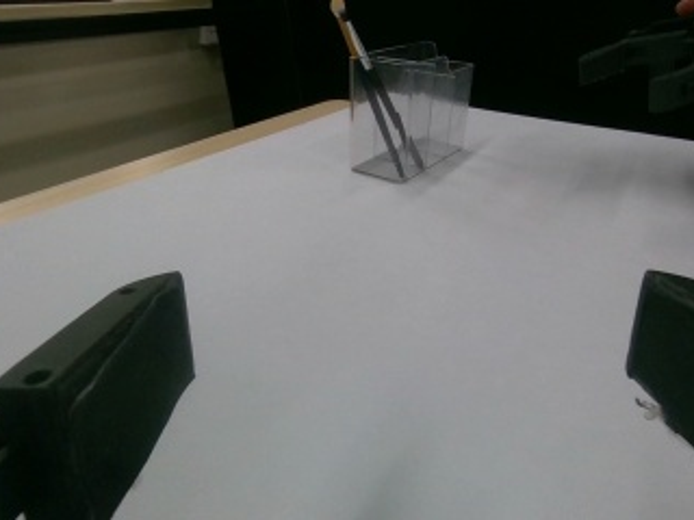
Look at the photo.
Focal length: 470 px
Quick one: depth of pixel column 658, row 427, in mm? -> 192 mm
Looking at this photo, is pixel column 211, row 464 farther from the camera than pixel column 35, row 48? Reply YES or NO. -> NO
From the camera's point of view, which is nearer: pixel column 280, row 193 or pixel column 24, row 74? -> pixel column 280, row 193
depth from camera for pixel column 133, row 85
(in mm) -> 1541 mm
What distance separates pixel column 207, row 438 from the camera, in mm? -> 191 mm
Say how far pixel column 658, row 427 is from pixel column 211, row 464. (in mm) -> 183 mm
